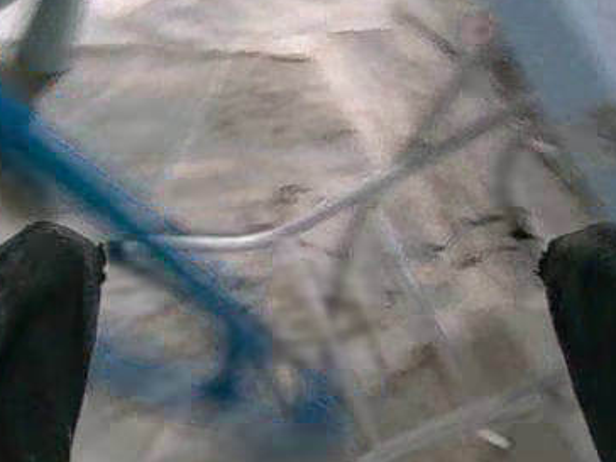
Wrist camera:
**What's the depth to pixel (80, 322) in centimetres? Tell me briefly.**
Pixel (80, 322) lies at roughly 9 cm from the camera.

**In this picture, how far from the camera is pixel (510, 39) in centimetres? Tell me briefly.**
Looking through the camera, pixel (510, 39) is about 42 cm away.

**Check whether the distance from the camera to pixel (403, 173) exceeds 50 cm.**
Yes

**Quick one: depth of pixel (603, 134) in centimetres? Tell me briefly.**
Measured from the camera, pixel (603, 134) is 40 cm away.

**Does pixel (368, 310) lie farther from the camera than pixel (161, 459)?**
Yes

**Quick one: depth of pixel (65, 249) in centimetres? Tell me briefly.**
The distance between the lens and pixel (65, 249) is 8 cm.

